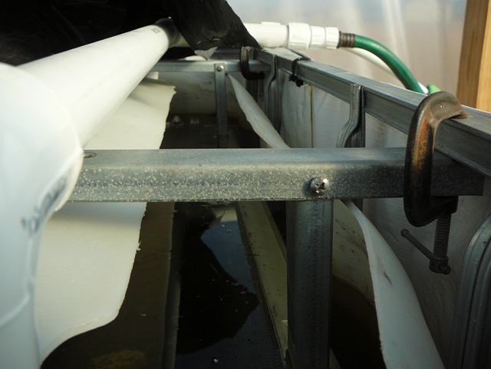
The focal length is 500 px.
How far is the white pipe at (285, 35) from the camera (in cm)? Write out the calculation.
Opposite edges: (249, 33), (339, 33)
Physical size ≈ 19.3 cm
Size in the image = 339 - 249 = 90 px
Depth = focal length · physical size / size in the image = 500 · 19.3 / 90 = 107.2 cm
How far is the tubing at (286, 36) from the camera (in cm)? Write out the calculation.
Opposite edges: (248, 32), (339, 32)
Physical size ≈ 19.5 cm
Size in the image = 339 - 248 = 91 px
Depth = focal length · physical size / size in the image = 500 · 19.5 / 91 = 107.1 cm
